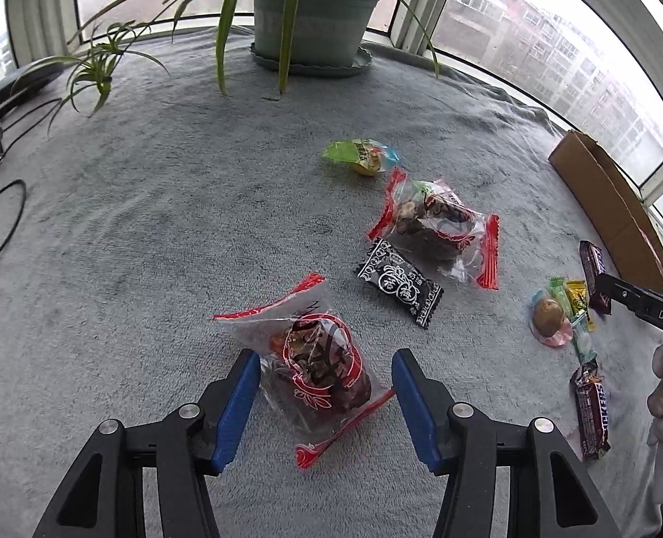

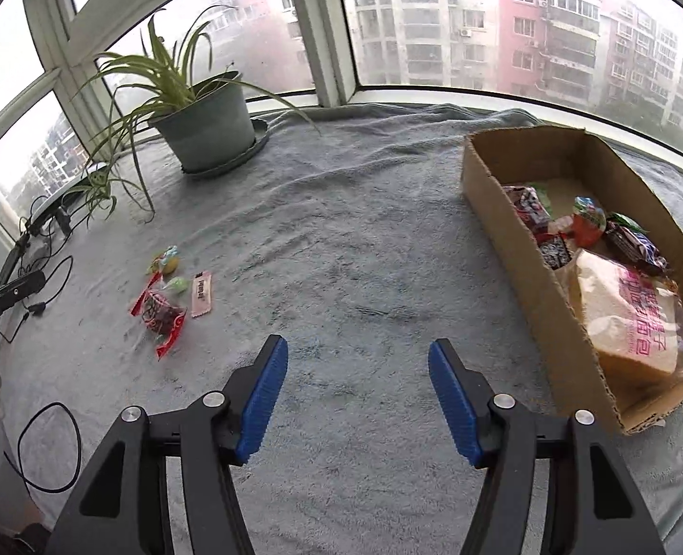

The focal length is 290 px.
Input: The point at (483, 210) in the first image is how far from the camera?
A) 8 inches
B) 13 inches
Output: A
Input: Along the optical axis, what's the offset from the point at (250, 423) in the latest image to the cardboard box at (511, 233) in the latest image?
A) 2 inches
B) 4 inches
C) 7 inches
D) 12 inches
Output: B
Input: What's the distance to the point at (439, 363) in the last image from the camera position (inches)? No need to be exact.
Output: 4 inches
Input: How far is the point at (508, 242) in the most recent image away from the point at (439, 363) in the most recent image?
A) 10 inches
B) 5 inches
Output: B
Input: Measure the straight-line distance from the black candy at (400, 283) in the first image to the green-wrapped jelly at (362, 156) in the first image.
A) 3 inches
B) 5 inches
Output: A
